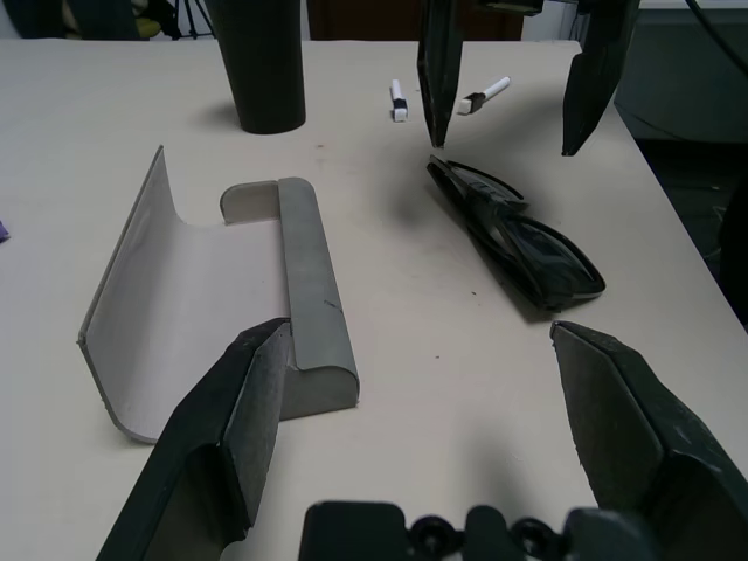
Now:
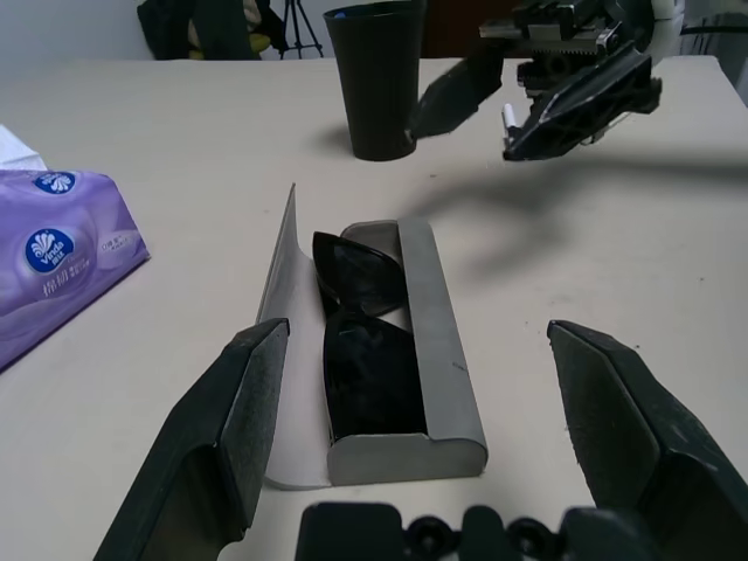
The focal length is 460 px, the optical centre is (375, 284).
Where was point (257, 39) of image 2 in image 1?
[145, 24]
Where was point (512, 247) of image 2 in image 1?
[394, 205]
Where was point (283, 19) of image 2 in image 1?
[174, 5]
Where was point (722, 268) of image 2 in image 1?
[576, 213]
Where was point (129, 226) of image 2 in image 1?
out of view
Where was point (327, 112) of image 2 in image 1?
[216, 91]
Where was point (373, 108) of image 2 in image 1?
[256, 78]
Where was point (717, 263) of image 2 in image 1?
[572, 209]
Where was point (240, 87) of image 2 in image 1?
[120, 66]
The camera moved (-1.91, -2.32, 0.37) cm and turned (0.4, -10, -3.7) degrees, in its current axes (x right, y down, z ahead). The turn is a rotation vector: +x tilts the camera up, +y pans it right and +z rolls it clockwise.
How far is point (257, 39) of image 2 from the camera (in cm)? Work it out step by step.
Match in image 1: (145, 24)
Lens distortion: small
Without the rotation = (145, 24) rotated by (-0.4, 10, 3.7) degrees = (254, 34)
Disparity in y = 34 - 39 = -5 px, too small to triangulate
Depth: about 174.3 cm
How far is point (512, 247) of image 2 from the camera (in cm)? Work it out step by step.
Match in image 1: (394, 205)
Lens distortion: small
Without the rotation = (394, 205) rotated by (-0.4, 10, 3.7) degrees = (481, 211)
Disparity in y = 211 - 247 = -36 px
Pixels from centre = 211 - 284 = -73 px
Depth = (focal length * move down - pixels from centre * move ahead) / disparity = (460 * (-2.32) - (-73) * 0.37) / (-36) = (-1067.2 - (-27.01)) / (-36) = -1040.19 / (-36) = 28.9 cm
